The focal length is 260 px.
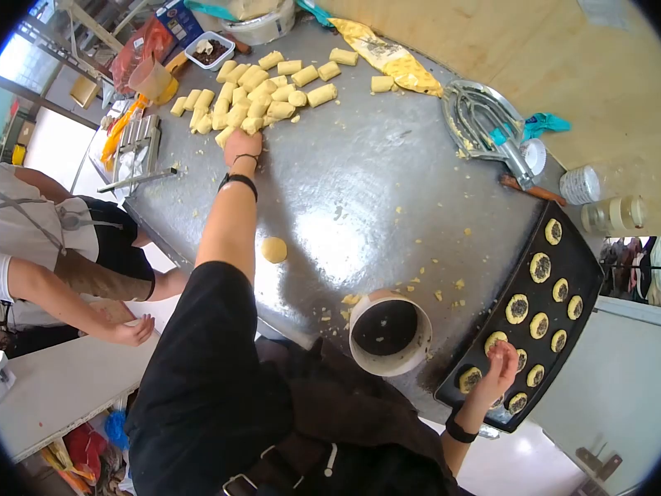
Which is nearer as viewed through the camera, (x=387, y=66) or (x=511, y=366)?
(x=511, y=366)

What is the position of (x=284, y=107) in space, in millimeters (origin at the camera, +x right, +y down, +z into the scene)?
(-101, -307, 493)

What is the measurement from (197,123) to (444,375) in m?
0.885

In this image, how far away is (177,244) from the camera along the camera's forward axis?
54.6 centimetres

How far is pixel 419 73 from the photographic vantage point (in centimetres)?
48.9

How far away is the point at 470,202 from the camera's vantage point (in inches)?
20.34

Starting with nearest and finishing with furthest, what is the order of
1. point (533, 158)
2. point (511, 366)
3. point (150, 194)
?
point (511, 366) → point (533, 158) → point (150, 194)

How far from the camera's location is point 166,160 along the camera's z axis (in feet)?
1.854

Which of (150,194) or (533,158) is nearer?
(533,158)

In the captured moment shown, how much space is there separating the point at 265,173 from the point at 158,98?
1.491 feet

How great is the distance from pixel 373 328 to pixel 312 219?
265mm

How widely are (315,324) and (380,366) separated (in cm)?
17.0

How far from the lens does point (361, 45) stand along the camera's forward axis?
51.9cm

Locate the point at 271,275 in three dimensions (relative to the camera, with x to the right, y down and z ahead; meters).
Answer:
(-0.128, 0.058, 0.538)

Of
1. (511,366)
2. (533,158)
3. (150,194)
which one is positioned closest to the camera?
(511,366)

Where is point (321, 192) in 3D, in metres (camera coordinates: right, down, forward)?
(-0.019, -0.117, 0.532)

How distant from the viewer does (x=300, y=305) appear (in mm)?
542

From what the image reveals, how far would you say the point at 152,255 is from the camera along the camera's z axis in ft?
2.917

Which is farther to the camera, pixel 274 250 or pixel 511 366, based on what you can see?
pixel 274 250

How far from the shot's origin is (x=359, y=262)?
528 mm

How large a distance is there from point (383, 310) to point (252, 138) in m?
0.455

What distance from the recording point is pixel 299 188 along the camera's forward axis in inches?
21.06

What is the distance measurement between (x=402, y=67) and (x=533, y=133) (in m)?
0.390
